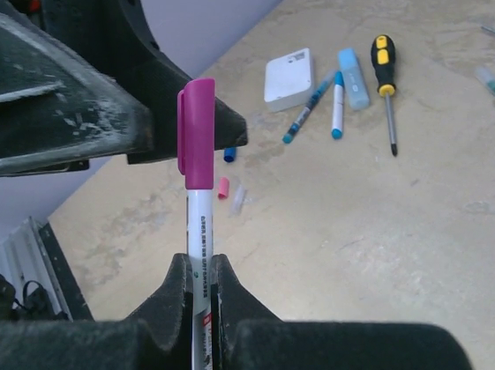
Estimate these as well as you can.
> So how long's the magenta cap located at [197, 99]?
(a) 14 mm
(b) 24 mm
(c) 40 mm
c
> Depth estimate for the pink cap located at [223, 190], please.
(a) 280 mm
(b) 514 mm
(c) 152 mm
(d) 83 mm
b
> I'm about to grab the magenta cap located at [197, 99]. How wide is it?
14 mm
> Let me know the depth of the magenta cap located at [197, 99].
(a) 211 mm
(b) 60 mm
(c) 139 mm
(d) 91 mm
c
